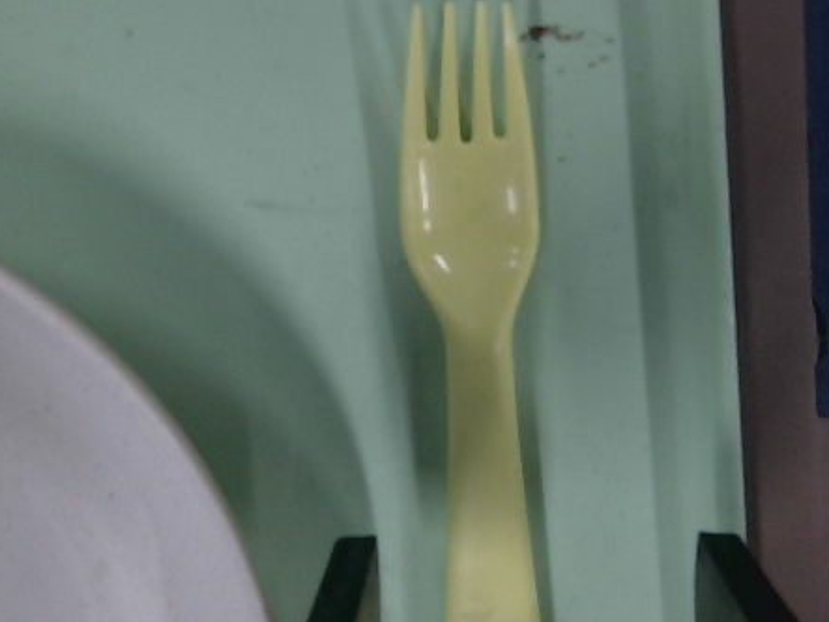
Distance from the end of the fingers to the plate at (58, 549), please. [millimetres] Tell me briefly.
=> 93 mm, roughly.
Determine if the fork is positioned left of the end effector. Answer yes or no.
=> Yes
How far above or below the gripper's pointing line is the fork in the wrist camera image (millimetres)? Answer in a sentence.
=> Go 73 mm up.
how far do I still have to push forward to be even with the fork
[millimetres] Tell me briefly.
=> Estimated 8 mm.
